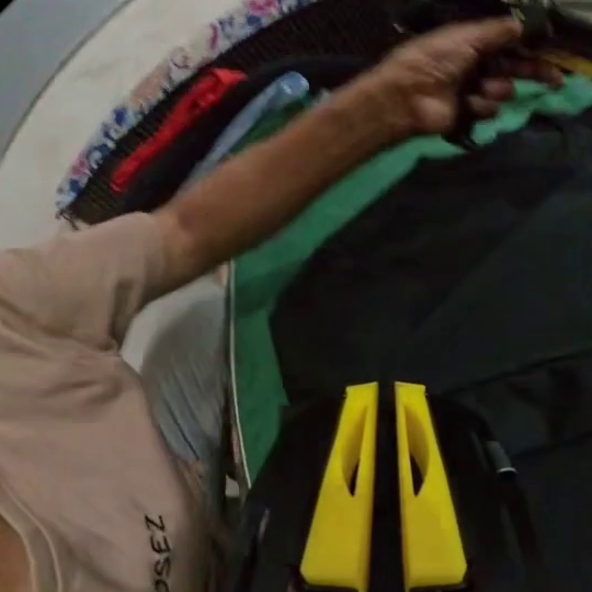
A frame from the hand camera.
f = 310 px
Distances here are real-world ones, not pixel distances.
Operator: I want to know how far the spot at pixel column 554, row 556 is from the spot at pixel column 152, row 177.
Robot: Approx. 88.1 cm.
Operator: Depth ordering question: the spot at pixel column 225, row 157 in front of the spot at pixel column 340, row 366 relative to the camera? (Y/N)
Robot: N.
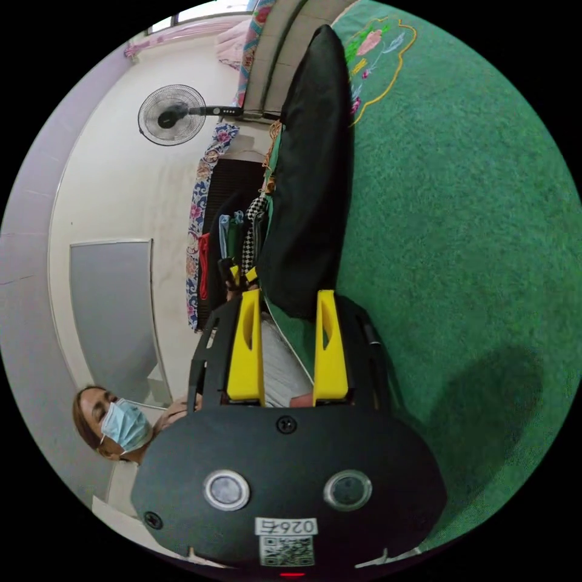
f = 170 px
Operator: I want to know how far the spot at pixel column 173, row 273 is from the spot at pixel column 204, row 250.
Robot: Approx. 103.2 cm.
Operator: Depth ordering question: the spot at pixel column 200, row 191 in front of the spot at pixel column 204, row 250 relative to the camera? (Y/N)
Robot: N.
